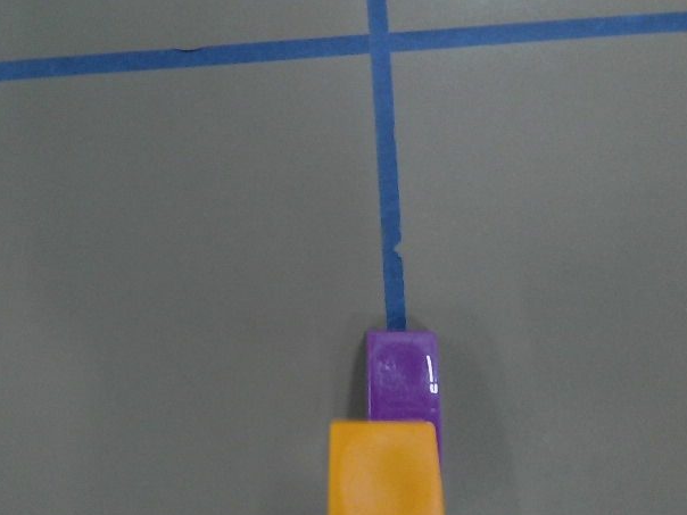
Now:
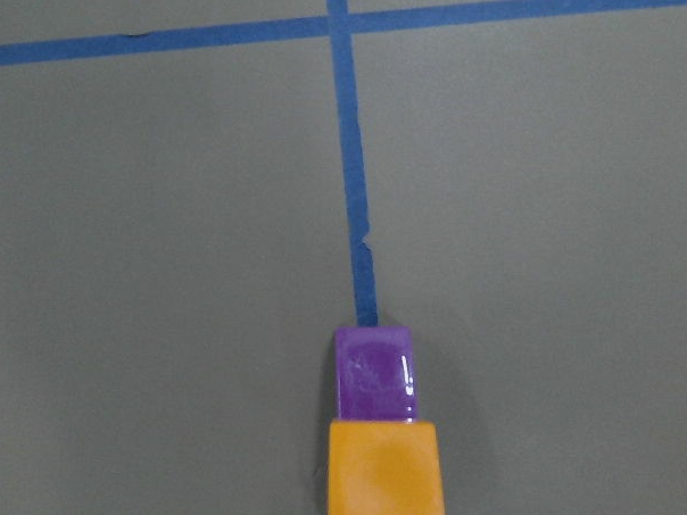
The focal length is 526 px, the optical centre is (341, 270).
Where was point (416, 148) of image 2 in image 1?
[448, 163]
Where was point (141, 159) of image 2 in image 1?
[192, 167]
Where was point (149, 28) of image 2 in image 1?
[202, 44]
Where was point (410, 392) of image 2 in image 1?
[434, 393]
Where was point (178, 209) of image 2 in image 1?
[225, 215]
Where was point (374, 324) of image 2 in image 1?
[403, 328]
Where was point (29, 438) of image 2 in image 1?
[88, 417]
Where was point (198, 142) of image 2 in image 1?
[245, 153]
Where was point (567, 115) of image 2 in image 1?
[594, 135]
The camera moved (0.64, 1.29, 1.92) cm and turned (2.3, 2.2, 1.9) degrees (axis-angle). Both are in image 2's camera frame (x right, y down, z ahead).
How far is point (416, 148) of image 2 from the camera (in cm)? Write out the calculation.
In image 1: (448, 163)
Lens distortion: small
With the camera's turn undone = (448, 163) rotated by (-2.3, -2.2, -1.9) degrees = (423, 182)
Shift in y = 182 - 148 = 34 px
Pixels from centre = 182 - 270 = -88 px
Depth = (focal length · move down - pixels from centre · move ahead) / shift = (526 · 1.29 - (-88) · 1.92) / 34 = (678.54 - (-168.96)) / 34 = 847.5 / 34 = 24.9 cm
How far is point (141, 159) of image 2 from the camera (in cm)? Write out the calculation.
In image 1: (192, 167)
Lens distortion: small
With the camera's turn undone = (192, 167) rotated by (-2.3, -2.2, -1.9) degrees = (168, 193)
Shift in y = 193 - 159 = 34 px
Pixels from centre = 193 - 270 = -77 px
Depth = (focal length · move down - pixels from centre · move ahead) / shift = (526 · 1.29 - (-77) · 1.92) / 34 = (678.54 - (-147.84)) / 34 = 826.38 / 34 = 24.3 cm
